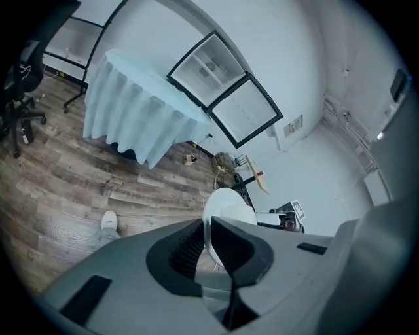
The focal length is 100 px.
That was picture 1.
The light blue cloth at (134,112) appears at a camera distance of 33 cm.
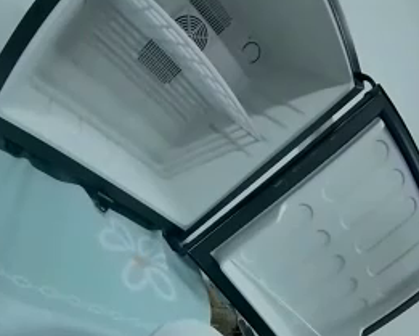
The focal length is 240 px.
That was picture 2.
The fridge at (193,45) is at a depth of 34 cm.
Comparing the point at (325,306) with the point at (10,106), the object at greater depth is the point at (325,306).
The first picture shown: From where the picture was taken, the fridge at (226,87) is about 66 cm away.
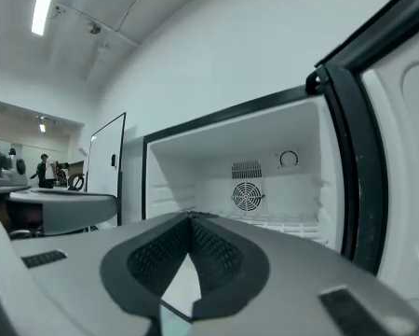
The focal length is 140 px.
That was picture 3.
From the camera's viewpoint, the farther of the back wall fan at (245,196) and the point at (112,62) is the point at (112,62).
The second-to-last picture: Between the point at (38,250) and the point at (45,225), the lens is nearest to the point at (38,250).
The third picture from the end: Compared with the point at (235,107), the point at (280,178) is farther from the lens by 150 cm.
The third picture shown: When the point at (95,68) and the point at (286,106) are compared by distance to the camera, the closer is the point at (286,106).
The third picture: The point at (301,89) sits 16 cm from the camera.
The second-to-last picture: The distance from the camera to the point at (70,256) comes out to 22 cm.
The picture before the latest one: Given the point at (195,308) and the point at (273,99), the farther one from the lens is the point at (273,99).
